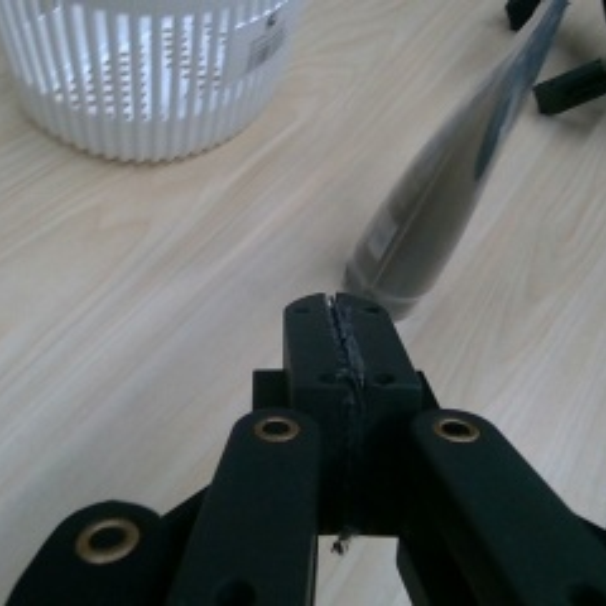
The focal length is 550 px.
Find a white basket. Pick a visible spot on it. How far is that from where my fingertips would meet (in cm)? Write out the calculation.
Where the fingertips would meet: pixel (329, 339), depth ≈ 11.4 cm
White basket: pixel (147, 74), depth ≈ 22.4 cm
Forward = object depth - fingertip depth = 22.4 - 11.4 = 11.0 cm
Right of the fingertips ≈ -6.5 cm
Down from the fingertips ≈ -10.2 cm
Distance = sqrt(forward^2 + right^2 + down^2) = sqrt(11.0^2 + (-6.5)^2 + (-10.2)^2) = 16.3 cm
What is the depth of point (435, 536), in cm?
7.0
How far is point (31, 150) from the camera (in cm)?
26.4
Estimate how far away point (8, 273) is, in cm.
22.9
